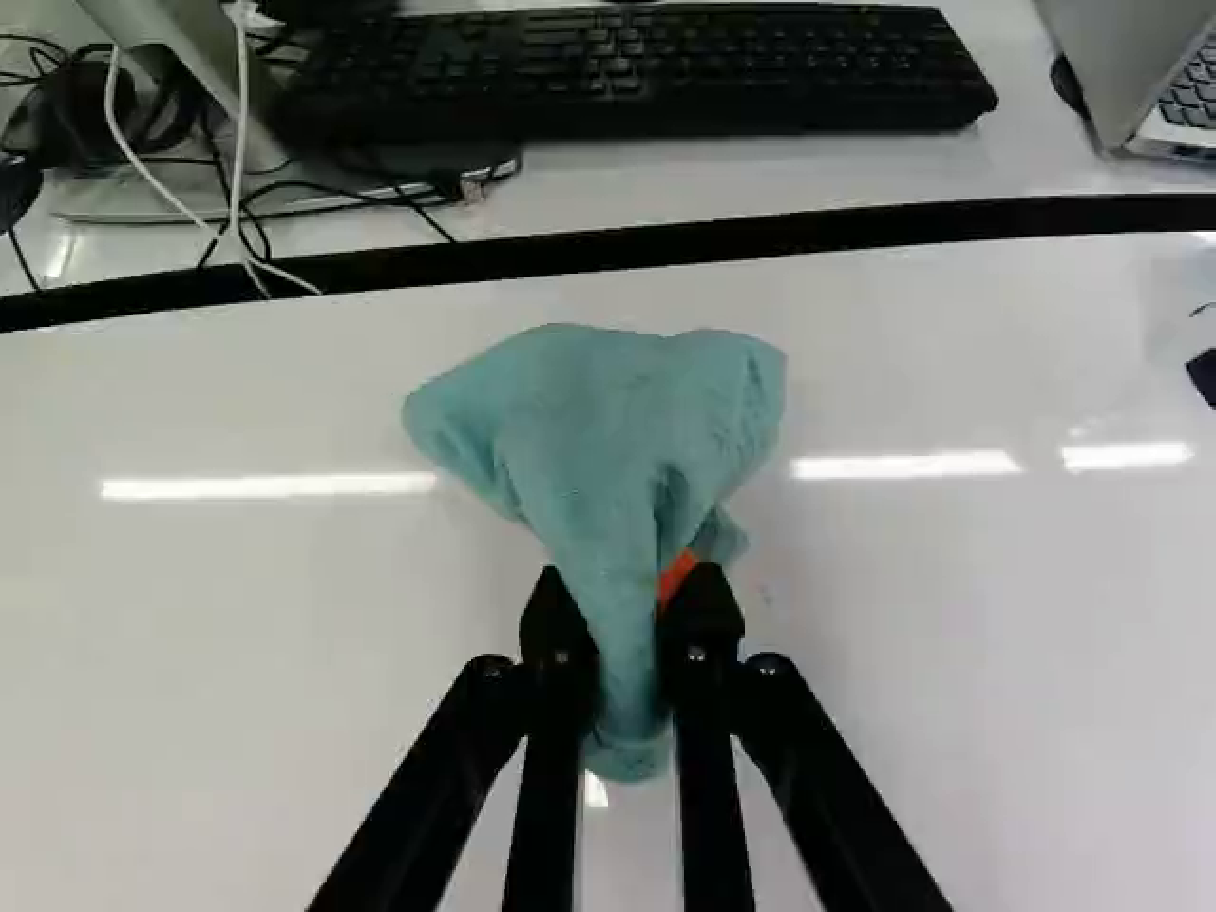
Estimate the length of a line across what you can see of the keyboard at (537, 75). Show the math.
Physical size ≈ 43.1 cm
Edges: (288, 84), (974, 61)
Size in the image = √((974 − 288)² + (84 − 61)²) = 686 px
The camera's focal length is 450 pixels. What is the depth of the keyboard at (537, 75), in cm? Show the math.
Depth = focal length × physical size ÷ size in the image = 450 × 43.1 ÷ 686 = 28.3 cm
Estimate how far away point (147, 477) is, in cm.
23.9
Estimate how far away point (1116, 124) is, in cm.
25.4
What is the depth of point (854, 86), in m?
0.262
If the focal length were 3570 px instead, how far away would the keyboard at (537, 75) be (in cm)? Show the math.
Depth = focal length × physical size ÷ size in the image = 3570 × 43.1 ÷ 686 = 224.3 cm
